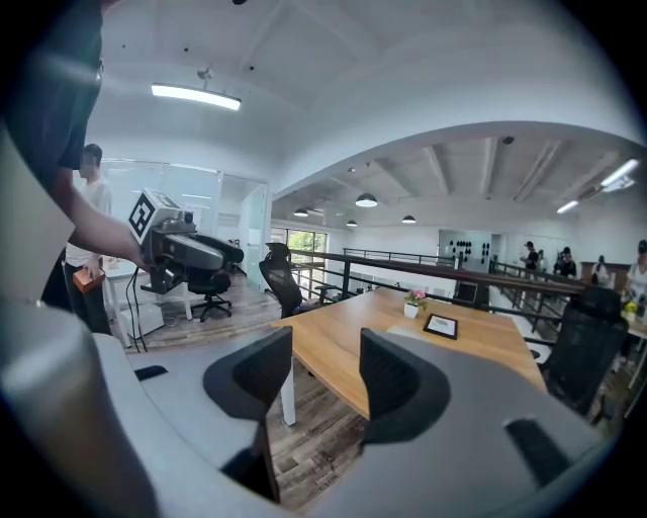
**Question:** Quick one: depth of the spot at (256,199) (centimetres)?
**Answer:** 335.2 cm or so.

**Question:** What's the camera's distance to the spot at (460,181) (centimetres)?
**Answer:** It's 384.6 cm away.

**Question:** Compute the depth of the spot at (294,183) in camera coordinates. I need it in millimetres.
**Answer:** Its depth is about 2509 mm.

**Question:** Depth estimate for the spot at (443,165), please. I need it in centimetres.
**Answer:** Depth: 339.5 cm.

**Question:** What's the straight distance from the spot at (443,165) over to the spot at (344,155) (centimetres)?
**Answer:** Best guess: 388.6 cm.

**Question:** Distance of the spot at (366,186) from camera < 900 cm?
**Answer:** yes

